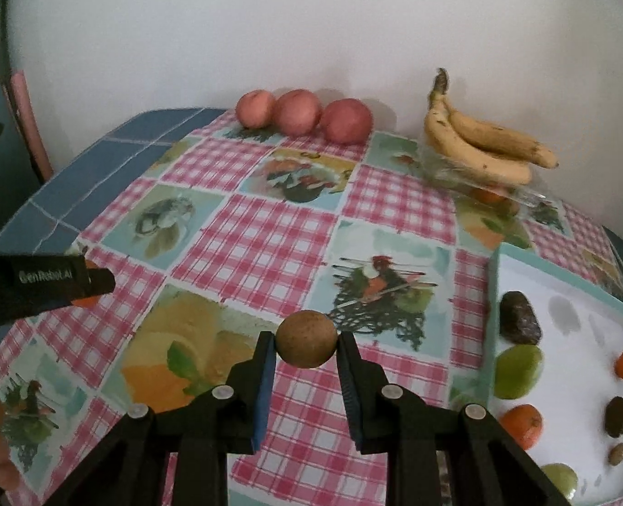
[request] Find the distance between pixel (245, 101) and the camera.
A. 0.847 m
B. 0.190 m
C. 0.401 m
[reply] C.
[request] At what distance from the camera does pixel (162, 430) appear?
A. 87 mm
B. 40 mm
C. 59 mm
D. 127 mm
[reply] C.
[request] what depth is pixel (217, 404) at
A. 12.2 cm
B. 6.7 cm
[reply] B.
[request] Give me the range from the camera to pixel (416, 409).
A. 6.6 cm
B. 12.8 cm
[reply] A.
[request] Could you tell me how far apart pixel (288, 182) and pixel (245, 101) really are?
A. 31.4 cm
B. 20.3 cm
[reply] B.
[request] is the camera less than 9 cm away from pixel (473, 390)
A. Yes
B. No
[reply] B.
